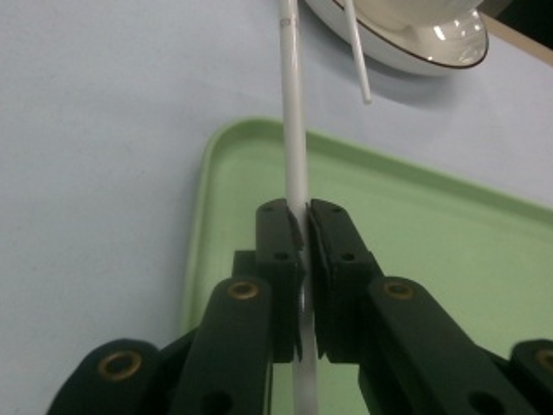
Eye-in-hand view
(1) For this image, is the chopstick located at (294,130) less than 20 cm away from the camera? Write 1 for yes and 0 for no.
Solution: 1
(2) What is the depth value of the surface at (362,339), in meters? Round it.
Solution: About 0.08 m
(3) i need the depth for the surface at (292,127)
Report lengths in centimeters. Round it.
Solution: About 11 cm
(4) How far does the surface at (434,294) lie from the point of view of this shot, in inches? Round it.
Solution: About 7 in
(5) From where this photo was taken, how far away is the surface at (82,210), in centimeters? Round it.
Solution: About 13 cm
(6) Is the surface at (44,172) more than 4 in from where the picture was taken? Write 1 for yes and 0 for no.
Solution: 1
